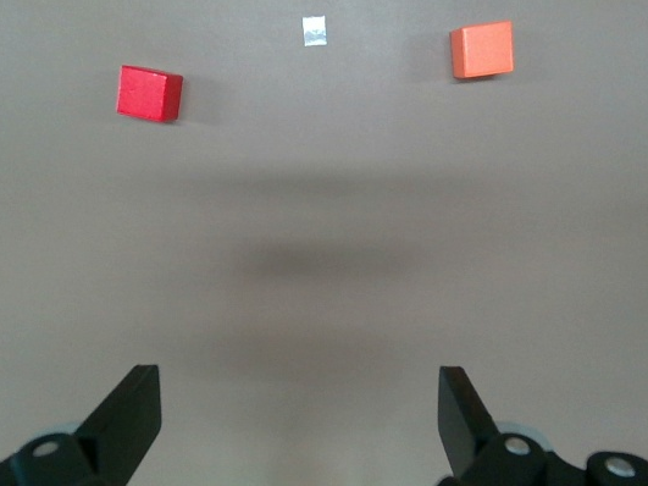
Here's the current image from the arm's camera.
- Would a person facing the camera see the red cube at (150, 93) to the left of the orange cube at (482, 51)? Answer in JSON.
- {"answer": "no"}
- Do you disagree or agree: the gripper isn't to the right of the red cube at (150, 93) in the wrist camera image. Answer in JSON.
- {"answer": "disagree"}
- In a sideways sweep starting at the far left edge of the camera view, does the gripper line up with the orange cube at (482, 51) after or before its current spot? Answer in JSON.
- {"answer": "after"}
